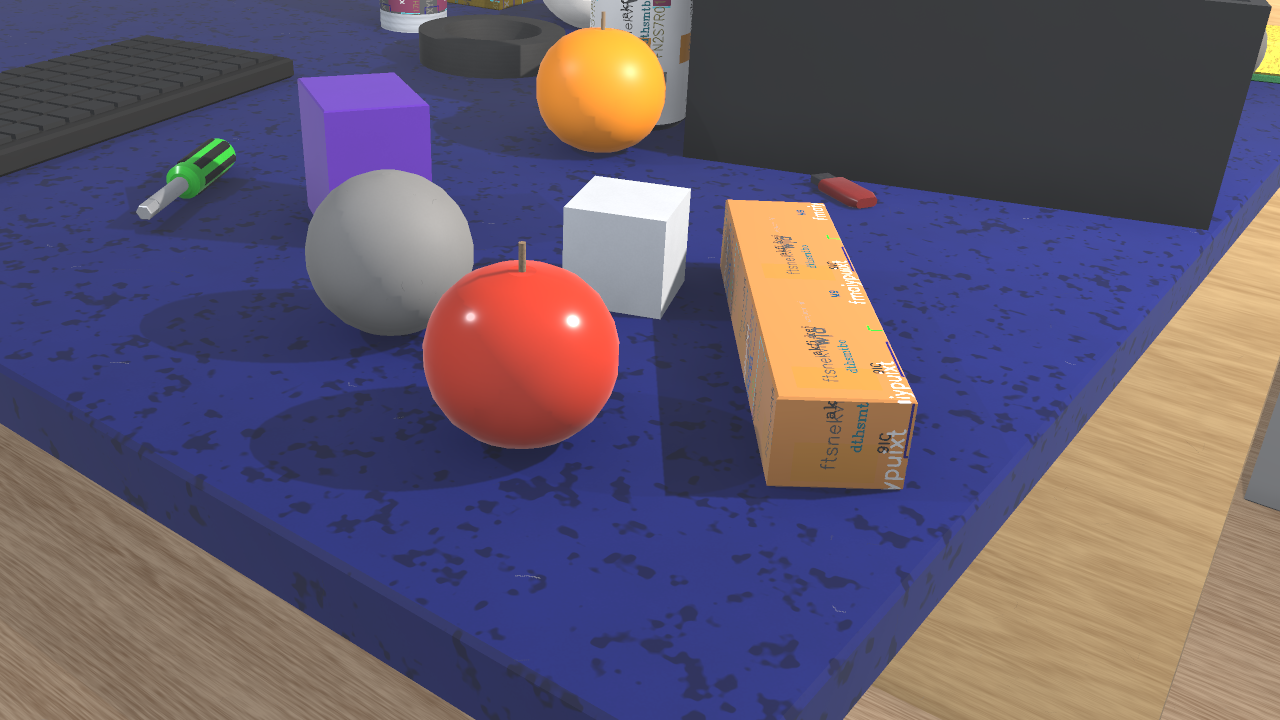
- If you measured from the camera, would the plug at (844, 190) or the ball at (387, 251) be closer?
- the ball
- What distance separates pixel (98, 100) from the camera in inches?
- 28.1 in
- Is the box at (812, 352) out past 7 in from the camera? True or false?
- true
